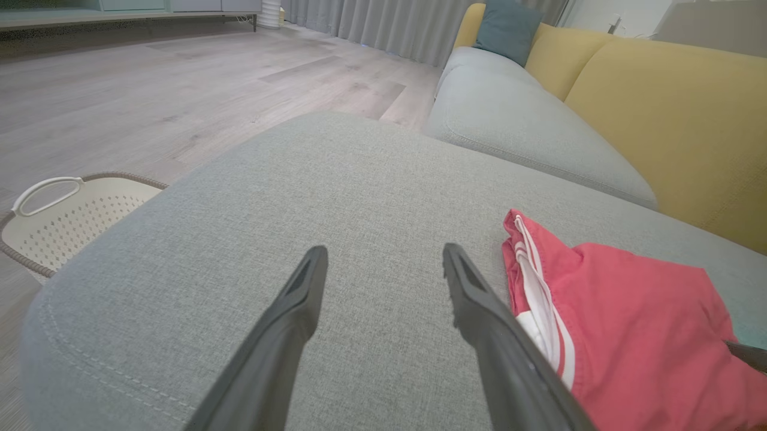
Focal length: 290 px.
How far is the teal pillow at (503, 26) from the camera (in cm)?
236.8
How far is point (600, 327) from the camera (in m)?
0.197
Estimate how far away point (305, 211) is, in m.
0.266
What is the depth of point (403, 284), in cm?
22.6
